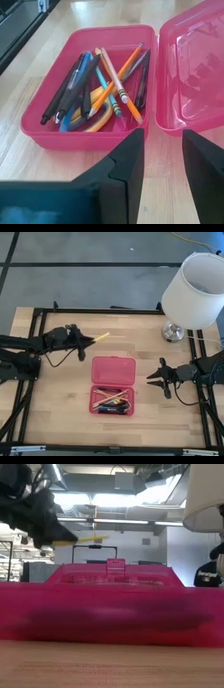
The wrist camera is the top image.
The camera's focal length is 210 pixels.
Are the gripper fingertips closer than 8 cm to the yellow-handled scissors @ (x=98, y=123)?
no
